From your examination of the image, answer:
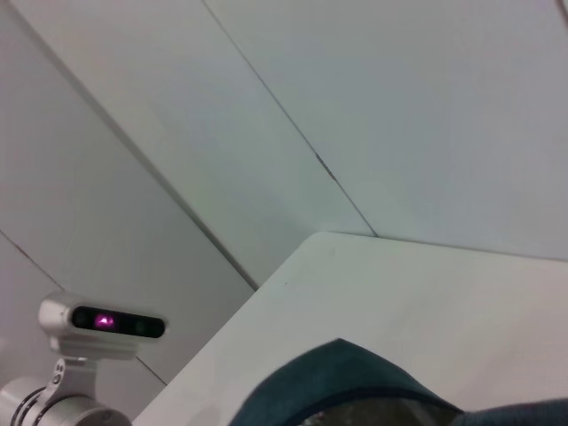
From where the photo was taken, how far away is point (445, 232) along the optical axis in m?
0.61

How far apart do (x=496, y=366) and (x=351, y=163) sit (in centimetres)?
27.3

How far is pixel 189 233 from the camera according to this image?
53.80 inches

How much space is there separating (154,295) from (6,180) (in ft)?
1.42

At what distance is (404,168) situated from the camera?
567mm

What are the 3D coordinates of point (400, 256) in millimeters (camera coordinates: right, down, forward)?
(137, 51, 667)

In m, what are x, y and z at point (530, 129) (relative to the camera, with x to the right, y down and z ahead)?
(0.188, -0.067, 0.424)

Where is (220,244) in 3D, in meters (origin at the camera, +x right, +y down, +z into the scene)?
(-0.178, 0.077, 1.374)

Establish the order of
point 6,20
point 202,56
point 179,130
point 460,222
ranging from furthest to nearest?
point 6,20, point 179,130, point 202,56, point 460,222

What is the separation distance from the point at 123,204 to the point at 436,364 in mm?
980

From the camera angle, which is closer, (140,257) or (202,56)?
(202,56)

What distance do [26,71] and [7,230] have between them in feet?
1.18

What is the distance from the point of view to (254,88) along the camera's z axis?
0.66m

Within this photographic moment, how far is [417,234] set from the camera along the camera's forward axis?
2.138 feet

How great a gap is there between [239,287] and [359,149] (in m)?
0.90

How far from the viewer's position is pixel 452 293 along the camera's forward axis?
1.845 ft

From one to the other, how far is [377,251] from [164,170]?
0.69 meters

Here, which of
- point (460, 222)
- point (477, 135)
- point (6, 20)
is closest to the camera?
point (477, 135)

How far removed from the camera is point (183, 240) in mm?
1364

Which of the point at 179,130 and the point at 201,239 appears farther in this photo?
the point at 201,239

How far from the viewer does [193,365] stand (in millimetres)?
805

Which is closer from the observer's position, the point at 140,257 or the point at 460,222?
the point at 460,222

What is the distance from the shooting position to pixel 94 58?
3.249 ft
